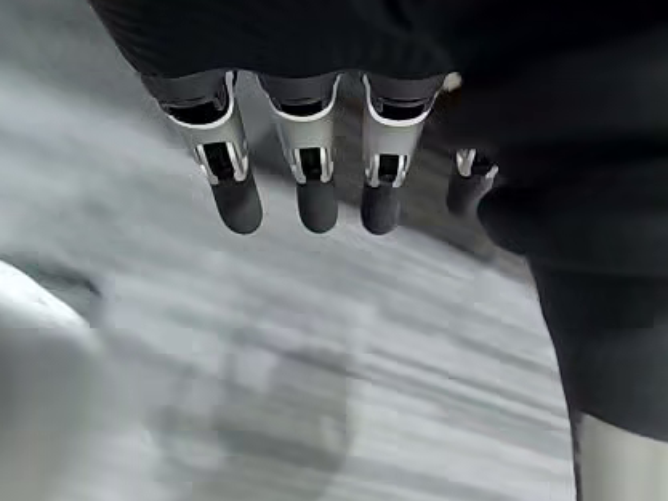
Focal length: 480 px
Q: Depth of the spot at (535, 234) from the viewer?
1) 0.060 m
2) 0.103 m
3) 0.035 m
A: 1)
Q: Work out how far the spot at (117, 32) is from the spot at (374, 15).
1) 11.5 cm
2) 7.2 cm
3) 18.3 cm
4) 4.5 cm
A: 4)
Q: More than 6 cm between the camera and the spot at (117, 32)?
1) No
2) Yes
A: 2)
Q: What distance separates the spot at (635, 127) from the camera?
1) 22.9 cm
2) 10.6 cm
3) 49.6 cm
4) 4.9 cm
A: 4)
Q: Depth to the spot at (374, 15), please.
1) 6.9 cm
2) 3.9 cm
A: 1)
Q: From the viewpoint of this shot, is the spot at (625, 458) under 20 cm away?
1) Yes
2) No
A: 1)
